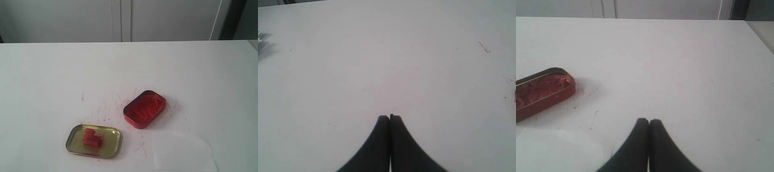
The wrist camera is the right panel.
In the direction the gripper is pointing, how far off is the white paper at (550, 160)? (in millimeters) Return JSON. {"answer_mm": 127}
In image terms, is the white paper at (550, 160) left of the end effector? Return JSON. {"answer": true}
